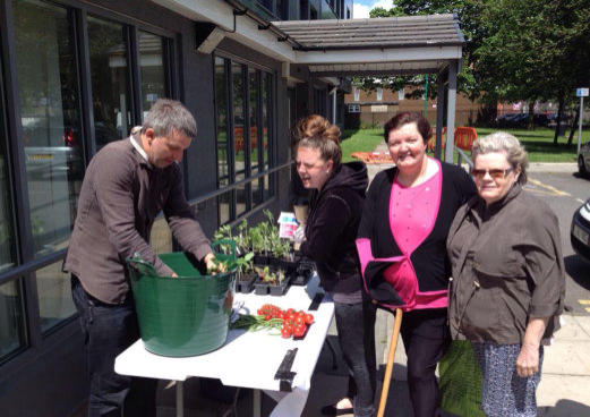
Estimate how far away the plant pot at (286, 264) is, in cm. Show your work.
Edges: (269, 260), (299, 264)
Physical size ≈ 19.5 cm
Size in the image = √((299 − 269)² + (264 − 260)²) = 30 px
Focal length ≈ 500 px
Depth = focal length × physical size / size in the image = 500 × 19.5 / 30 = 325.0 cm
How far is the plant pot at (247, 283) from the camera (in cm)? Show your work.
Edges: (236, 282), (255, 282)
Physical size ≈ 11.3 cm
Size in the image = 255 − 236 = 19 px
Depth = focal length × physical size / size in the image = 500 × 11.3 / 19 = 297.4 cm
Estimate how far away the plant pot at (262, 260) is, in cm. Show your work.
Edges: (252, 259), (272, 259)
Physical size ≈ 12.7 cm
Size in the image = 272 − 252 = 20 px
Depth = focal length × physical size / size in the image = 500 × 12.7 / 20 = 317.5 cm
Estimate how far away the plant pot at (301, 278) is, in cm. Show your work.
Edges: (291, 284), (312, 269)
Physical size ≈ 16.3 cm
Size in the image = √((312 − 291)² + (284 − 269)²) = 26 px
Depth = focal length × physical size / size in the image = 500 × 16.3 / 26 = 313.5 cm
